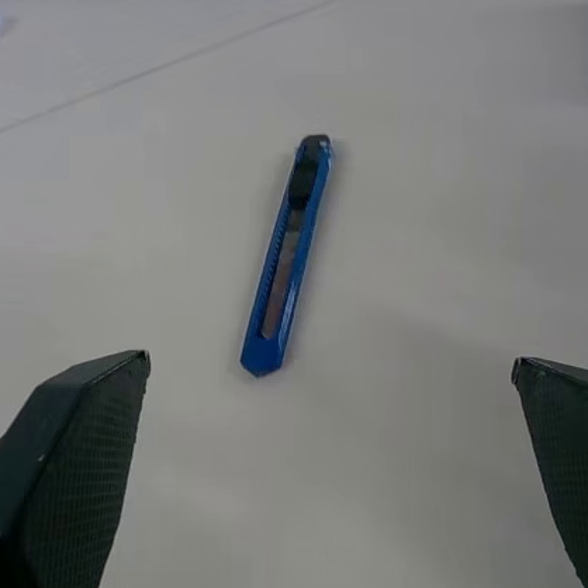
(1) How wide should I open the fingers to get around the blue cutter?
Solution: About 1.4 cm
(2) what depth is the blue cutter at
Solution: About 18.8 cm
